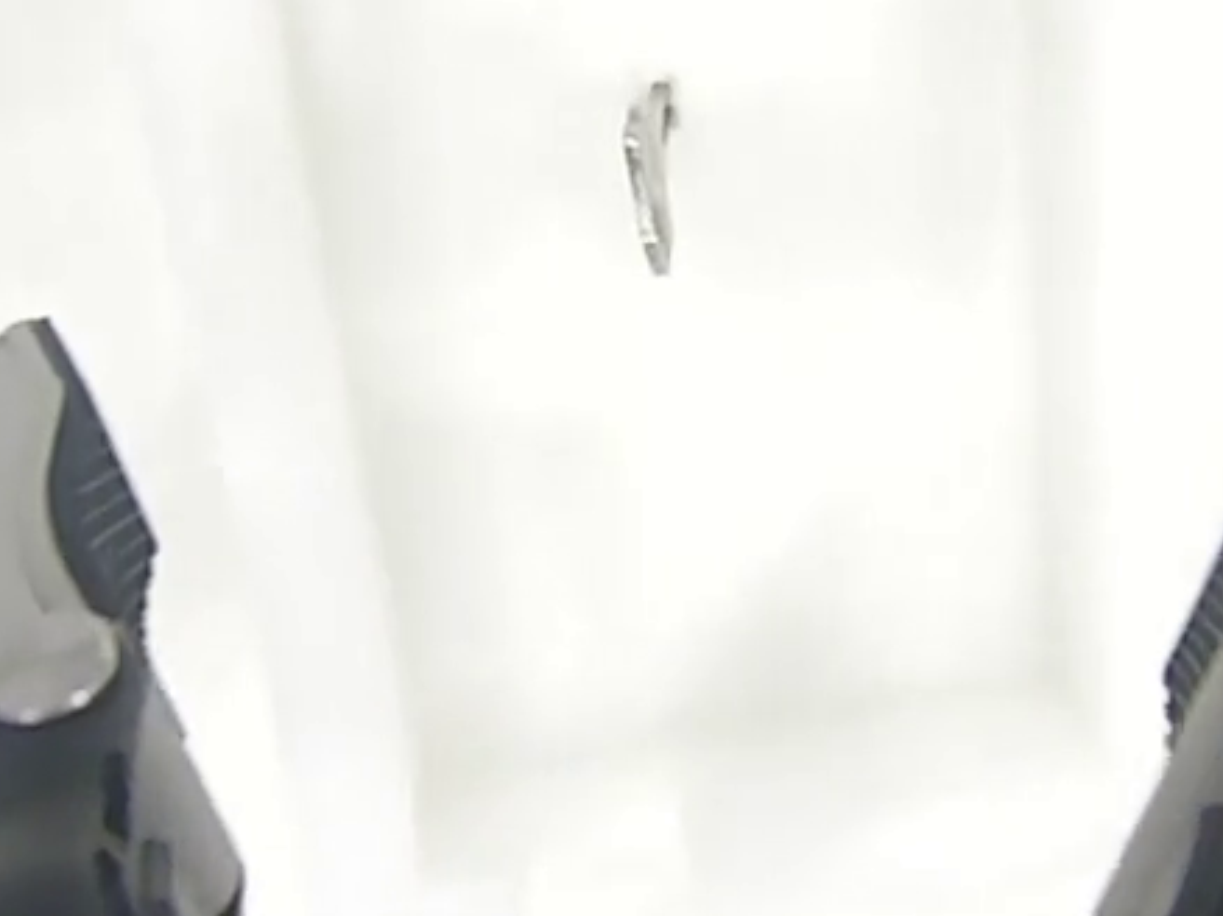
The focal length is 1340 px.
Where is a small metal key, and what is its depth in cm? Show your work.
Pixel: (651, 177)
Endpoints: (645, 255), (652, 79)
Apparent size = sqrt((652 - 645)^2 + (255 - 79)^2) = 176 px
Real size: about 2.9 cm
Depth = focal length * real size / apparent size = 1340 * 2.9 / 176 = 22.1 cm
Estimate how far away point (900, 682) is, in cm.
25.1
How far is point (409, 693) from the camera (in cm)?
24.3
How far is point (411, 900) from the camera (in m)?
0.24
